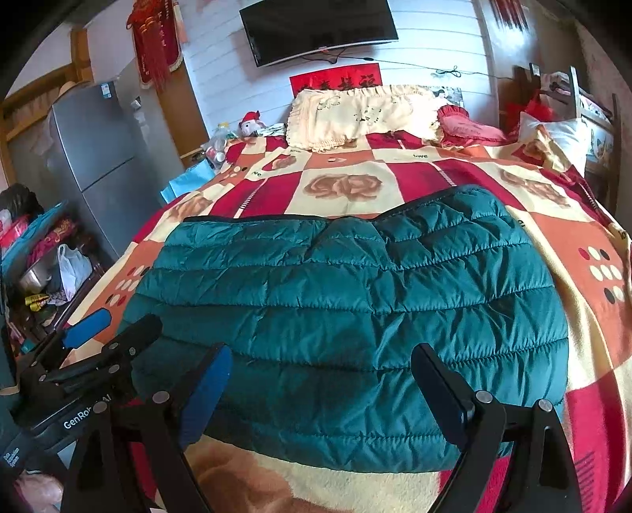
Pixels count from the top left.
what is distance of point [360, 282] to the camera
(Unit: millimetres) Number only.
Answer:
179
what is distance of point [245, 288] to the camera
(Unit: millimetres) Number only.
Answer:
192
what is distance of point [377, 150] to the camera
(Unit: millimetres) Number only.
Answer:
900
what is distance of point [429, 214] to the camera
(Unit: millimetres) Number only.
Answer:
223
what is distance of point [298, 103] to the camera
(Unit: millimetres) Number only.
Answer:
985
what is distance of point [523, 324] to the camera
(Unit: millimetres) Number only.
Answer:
122
